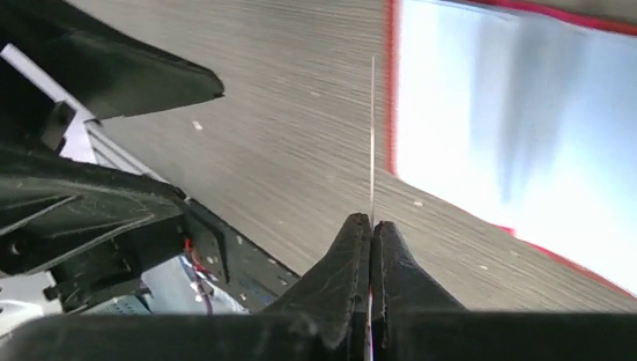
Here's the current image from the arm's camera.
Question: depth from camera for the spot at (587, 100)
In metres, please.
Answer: It's about 0.167 m away.

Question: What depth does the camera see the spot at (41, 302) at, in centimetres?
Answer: Maybe 50.1 cm.

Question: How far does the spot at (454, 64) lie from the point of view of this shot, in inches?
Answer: It's 8.1 in away.

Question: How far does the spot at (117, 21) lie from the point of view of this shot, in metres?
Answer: 0.536 m, roughly.

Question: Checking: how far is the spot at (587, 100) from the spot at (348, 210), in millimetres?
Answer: They're about 191 mm apart.

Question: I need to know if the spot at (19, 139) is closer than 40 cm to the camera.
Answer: yes

